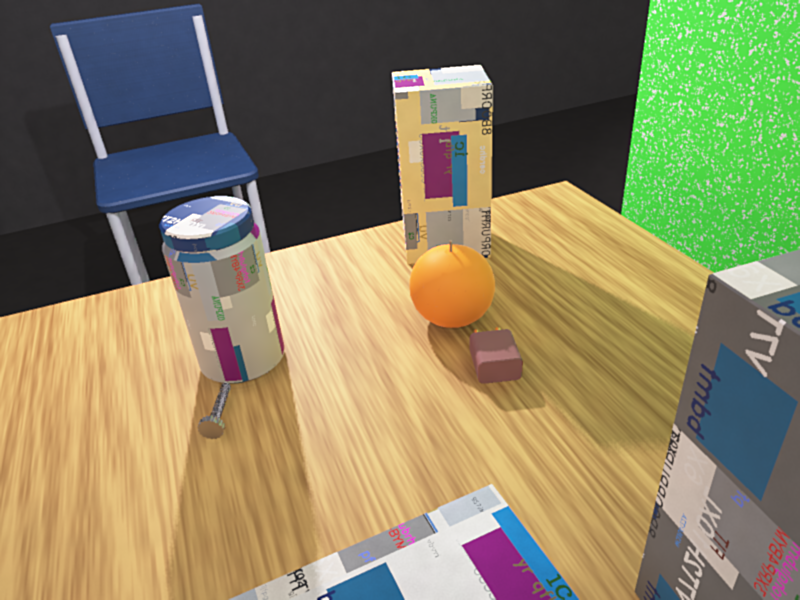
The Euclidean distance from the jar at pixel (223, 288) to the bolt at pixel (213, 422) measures 98 mm.
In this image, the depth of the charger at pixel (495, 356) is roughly 499 mm.
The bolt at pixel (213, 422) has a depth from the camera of 467 mm.
